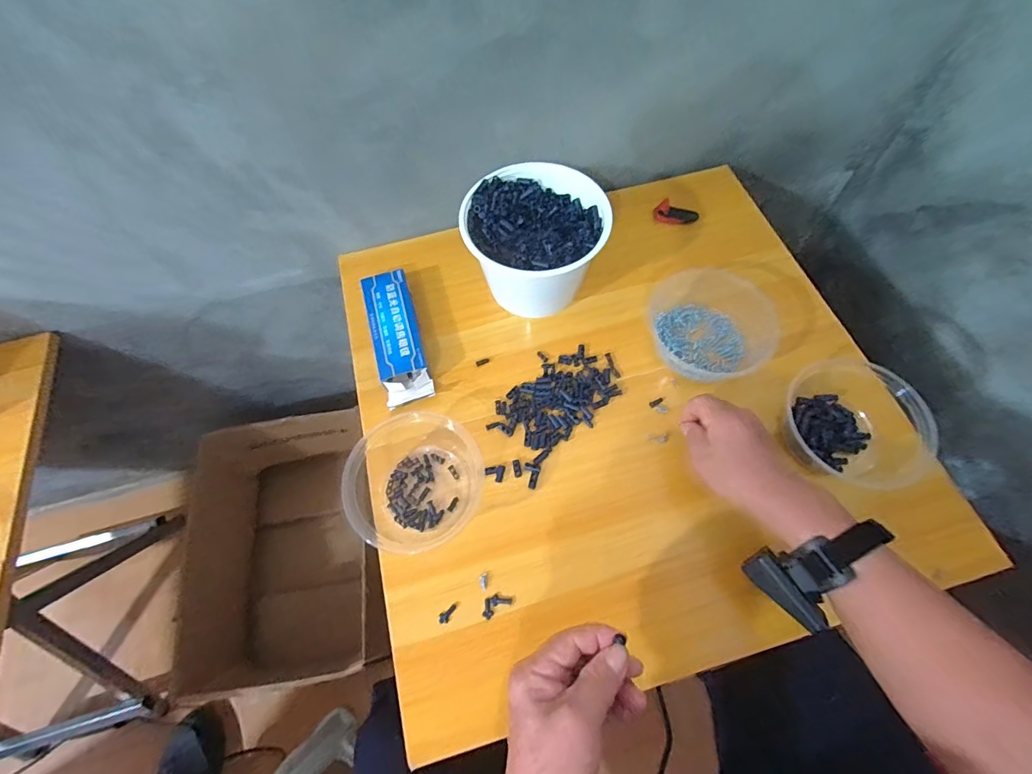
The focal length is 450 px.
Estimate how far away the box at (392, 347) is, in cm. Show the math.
Opposite edges: (378, 273), (411, 402)
Actual size ≈ 16.4 cm
Apparent size = √((411 - 378)² + (402 - 273)²) = 133 px
Depth = focal length × actual size / apparent size = 450 × 16.4 / 133 = 55.5 cm
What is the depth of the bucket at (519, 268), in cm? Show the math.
Opposite edges: (536, 162), (536, 318)
Actual size ≈ 19.2 cm
Apparent size = 318 - 162 = 156 px
Depth = focal length × actual size / apparent size = 450 × 19.2 / 156 = 55.4 cm
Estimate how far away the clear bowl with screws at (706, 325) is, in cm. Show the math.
Opposite edges: (649, 325), (778, 325)
Actual size ≈ 15.2 cm
Apparent size = 778 - 649 = 129 px
Depth = focal length × actual size / apparent size = 450 × 15.2 / 129 = 53.0 cm
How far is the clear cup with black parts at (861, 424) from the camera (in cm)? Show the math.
Opposite edges: (784, 425), (937, 425)
Actual size ≈ 16.0 cm
Apparent size = 937 - 784 = 153 px
Depth = focal length × actual size / apparent size = 450 × 16.0 / 153 = 47.1 cm
